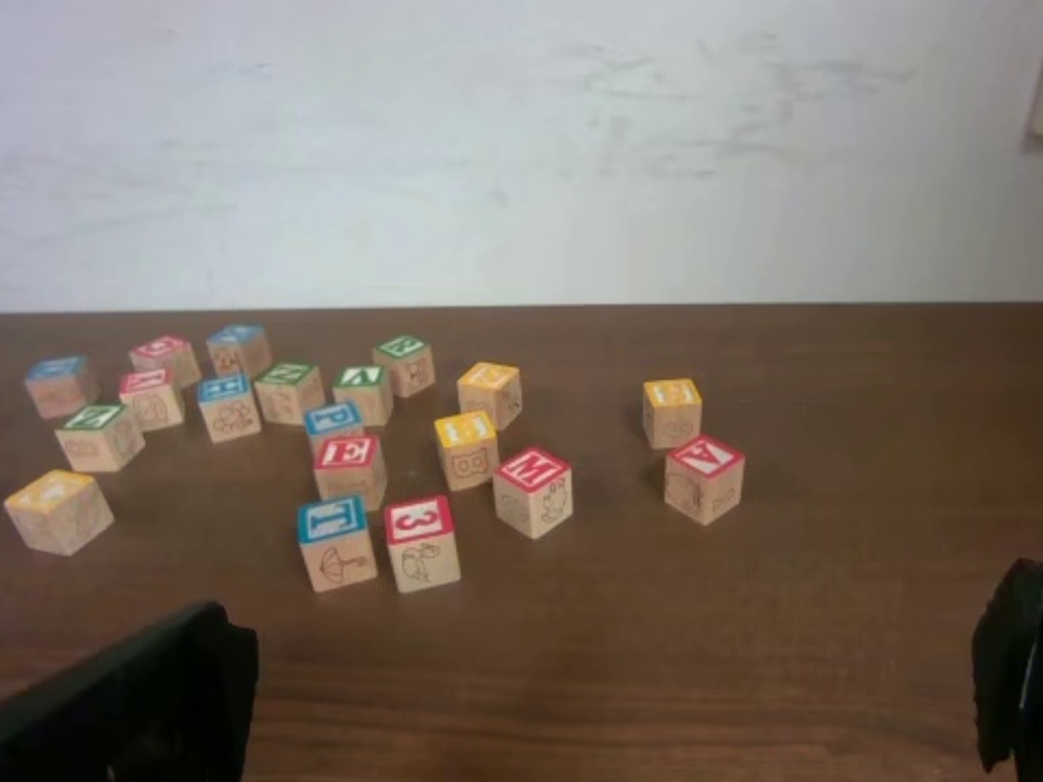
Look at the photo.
> How far is the yellow block located at <466, 431> to the pale block located at <533, 478>? Use cm.
6.1
> Depth estimate for the pale block located at <533, 478>, please. Use cm.
35.9
> Tell me if the pale block located at <533, 478> would slide into a 9.4 cm opening without touching the sides. (Y/N)
Y.
> If I'm looking through this camera, how far away is the yellow block located at <466, 431>? Use cm.
39.9
